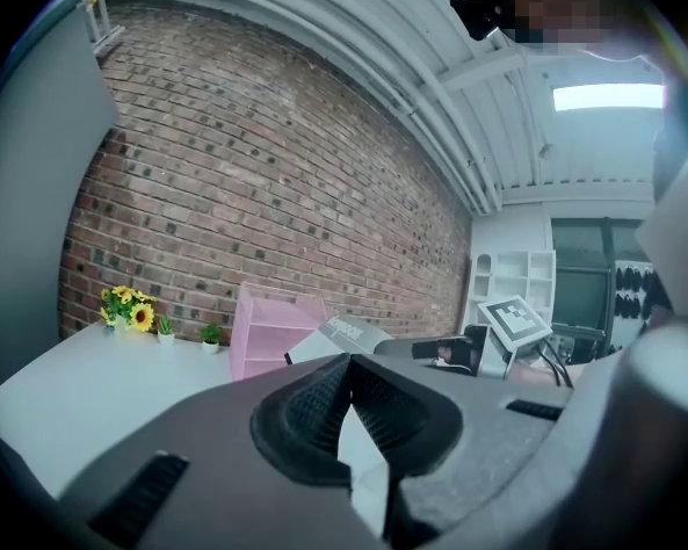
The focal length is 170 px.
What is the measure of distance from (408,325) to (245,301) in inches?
49.97

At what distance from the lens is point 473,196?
1.789 meters

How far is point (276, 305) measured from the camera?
0.578 meters

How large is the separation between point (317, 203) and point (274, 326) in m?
0.638

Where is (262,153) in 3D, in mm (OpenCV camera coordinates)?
(-349, -518, 620)

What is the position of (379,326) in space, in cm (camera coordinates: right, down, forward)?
(23.9, 34.6, 113.2)

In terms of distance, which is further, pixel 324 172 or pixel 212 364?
pixel 324 172

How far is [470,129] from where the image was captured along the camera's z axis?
47.22 inches

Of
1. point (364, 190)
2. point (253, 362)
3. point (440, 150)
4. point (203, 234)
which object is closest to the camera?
point (253, 362)

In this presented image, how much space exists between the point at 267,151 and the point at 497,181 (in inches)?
108.13

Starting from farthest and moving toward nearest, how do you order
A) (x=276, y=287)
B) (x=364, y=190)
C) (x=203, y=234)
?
(x=364, y=190), (x=276, y=287), (x=203, y=234)

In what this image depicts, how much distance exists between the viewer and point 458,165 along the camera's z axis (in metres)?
1.426

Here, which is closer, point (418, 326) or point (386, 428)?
point (386, 428)

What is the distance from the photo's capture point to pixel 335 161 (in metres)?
0.830

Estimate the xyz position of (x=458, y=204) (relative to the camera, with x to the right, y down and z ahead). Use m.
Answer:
(1.434, -0.873, 1.865)

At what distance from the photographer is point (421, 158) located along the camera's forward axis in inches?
51.85

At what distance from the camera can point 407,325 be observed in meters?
1.335

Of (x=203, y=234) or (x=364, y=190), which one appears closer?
(x=203, y=234)

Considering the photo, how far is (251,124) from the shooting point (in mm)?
564

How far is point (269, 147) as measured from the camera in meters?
0.632

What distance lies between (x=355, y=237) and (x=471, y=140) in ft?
4.485

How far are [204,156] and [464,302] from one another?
2691 mm

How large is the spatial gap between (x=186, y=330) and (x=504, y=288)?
2.754 meters
